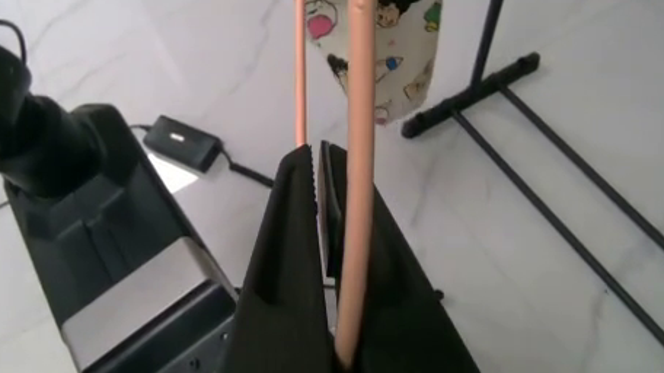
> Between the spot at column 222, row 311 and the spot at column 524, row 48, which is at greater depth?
spot at column 524, row 48
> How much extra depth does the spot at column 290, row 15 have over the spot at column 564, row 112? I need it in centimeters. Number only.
22.4
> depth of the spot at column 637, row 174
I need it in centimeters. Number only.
114.4
